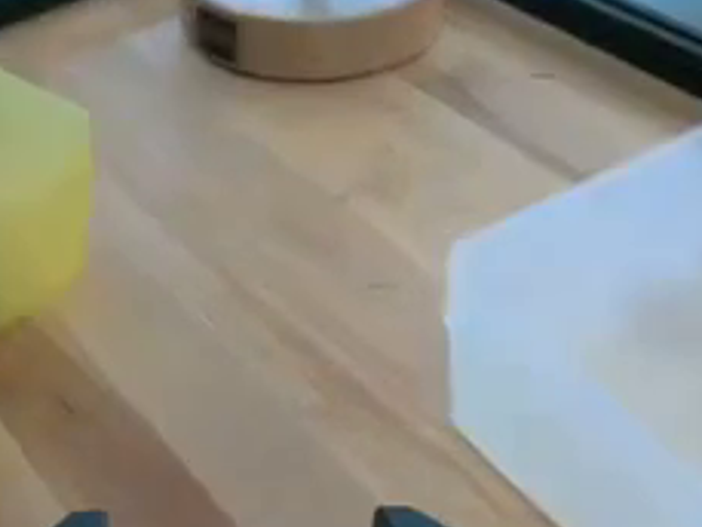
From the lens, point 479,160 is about 47.4 centimetres away.
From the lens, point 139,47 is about 54.6 centimetres away.
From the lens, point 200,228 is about 43.0 centimetres away.
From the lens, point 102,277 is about 40.2 centimetres away.
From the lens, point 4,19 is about 55.7 centimetres away.
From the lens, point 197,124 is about 49.1 centimetres away.
